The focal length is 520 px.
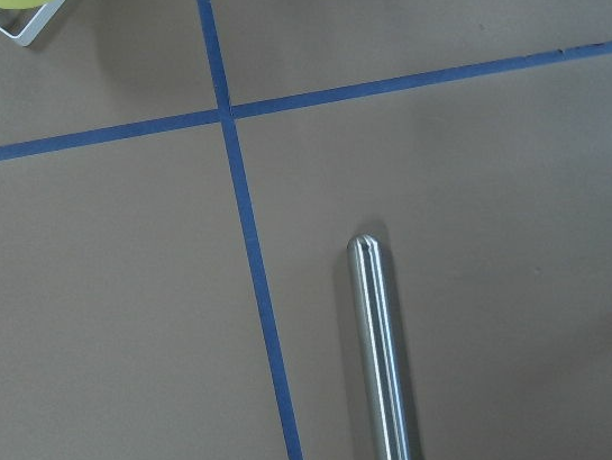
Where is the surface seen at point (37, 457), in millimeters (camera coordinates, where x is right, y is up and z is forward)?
(-181, -153, 358)

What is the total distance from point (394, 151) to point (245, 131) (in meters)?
0.11

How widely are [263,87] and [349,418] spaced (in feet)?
0.81

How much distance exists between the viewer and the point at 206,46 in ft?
1.25

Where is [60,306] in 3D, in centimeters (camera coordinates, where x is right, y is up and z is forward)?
(-16.9, -5.2, 36.4)

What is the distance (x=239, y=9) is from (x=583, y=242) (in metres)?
0.31

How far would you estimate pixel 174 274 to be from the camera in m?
0.37

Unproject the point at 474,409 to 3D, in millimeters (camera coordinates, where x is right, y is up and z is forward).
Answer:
(124, -132, 382)

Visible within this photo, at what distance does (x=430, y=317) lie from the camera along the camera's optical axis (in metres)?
0.38

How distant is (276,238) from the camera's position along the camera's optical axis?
0.38 meters

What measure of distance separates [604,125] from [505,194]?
9.9 cm

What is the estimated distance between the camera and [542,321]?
38.9 centimetres

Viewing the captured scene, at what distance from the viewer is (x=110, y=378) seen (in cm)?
36.4

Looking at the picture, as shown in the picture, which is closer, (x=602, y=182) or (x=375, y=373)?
(x=375, y=373)

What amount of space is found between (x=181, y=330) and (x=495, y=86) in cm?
29.6

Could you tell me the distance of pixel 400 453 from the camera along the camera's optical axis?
14.42 inches

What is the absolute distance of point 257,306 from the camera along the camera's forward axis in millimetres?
374

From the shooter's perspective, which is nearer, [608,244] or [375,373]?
[375,373]

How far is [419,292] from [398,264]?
0.085ft

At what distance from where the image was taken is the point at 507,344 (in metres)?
0.39
